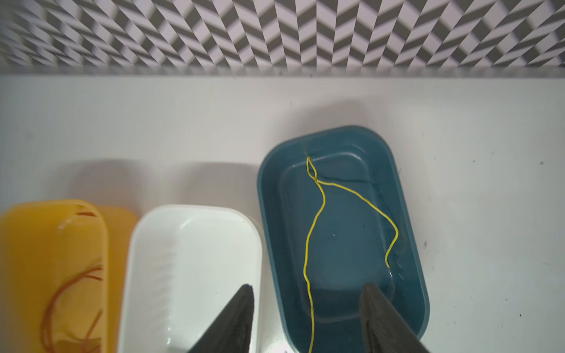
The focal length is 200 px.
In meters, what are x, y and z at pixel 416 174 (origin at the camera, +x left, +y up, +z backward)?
(-0.171, 0.013, -0.291)

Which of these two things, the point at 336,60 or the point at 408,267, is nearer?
the point at 408,267

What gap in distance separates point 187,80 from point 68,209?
9.98 inches

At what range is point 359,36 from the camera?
279 millimetres

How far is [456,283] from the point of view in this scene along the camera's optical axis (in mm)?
263

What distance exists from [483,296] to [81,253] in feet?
1.929

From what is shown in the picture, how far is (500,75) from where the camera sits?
0.999ft

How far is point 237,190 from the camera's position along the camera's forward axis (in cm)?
30.4

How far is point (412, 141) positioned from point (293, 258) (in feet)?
0.791

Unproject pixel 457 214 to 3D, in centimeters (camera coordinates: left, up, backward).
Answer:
(-22.1, -4.0, -27.8)

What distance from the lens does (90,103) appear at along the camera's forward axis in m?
0.355

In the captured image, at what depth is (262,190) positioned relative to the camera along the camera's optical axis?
24.4 centimetres

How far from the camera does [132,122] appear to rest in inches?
13.27

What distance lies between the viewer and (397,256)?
0.841ft

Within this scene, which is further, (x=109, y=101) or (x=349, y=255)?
(x=109, y=101)

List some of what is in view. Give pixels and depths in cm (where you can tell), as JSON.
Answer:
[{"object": "blue tray", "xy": [403, 214], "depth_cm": 23.6}, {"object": "yellow cable", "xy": [321, 207]}]

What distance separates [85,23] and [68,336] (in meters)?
0.432
